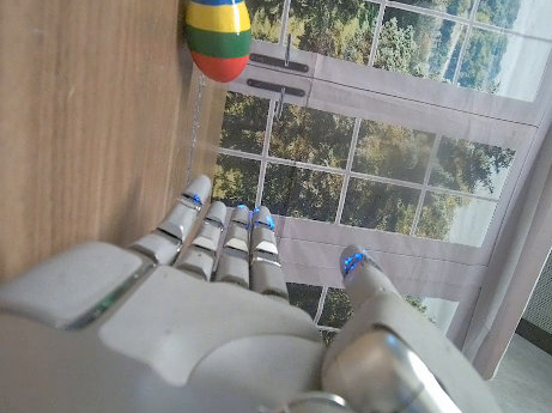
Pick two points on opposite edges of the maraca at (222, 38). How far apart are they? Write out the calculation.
True span ~ 5.3 cm
Opposite edges: (187, 38), (250, 38)
Span in pixels = 250 - 187 = 63 px
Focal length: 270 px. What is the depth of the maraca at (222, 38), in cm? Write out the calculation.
Depth = focal length * true span / span in pixels = 270 * 5.3 / 63 = 22.7 cm
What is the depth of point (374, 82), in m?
0.586
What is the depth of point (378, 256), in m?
0.679
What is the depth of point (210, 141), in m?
0.457
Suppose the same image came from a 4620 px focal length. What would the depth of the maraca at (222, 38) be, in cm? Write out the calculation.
Depth = focal length * true span / span in pixels = 4620 * 5.3 / 63 = 388.7 cm
